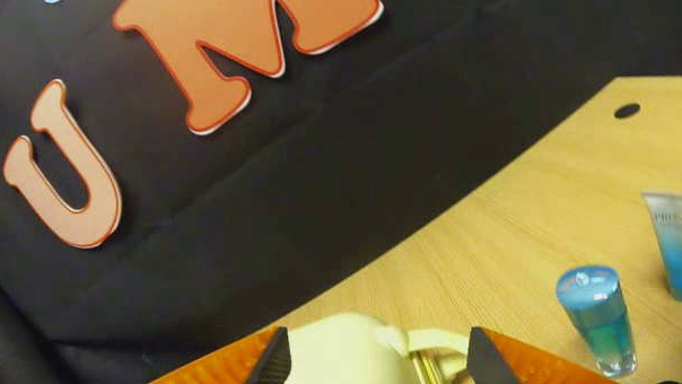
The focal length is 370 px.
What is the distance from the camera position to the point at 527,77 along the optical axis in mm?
557

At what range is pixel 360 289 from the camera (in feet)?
2.208

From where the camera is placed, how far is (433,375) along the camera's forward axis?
0.305 meters

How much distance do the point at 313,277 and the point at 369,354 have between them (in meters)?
0.399

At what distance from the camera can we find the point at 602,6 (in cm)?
49.2

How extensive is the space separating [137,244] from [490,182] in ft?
2.421

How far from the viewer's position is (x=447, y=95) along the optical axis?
57.7 centimetres

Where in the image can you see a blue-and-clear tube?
[675, 243]

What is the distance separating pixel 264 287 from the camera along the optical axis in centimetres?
70.1

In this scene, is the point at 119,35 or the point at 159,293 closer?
the point at 119,35

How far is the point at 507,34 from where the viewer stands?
0.528 metres

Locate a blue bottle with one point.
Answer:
(597, 317)

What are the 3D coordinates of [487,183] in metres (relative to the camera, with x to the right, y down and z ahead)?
(0.289, -0.017, 0.673)

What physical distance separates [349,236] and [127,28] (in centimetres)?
61.2

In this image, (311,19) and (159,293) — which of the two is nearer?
(311,19)

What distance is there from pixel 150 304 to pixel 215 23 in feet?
2.250

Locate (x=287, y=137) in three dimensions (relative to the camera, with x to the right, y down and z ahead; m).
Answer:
(-0.091, -0.103, 0.593)

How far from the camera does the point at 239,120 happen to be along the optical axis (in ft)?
1.906
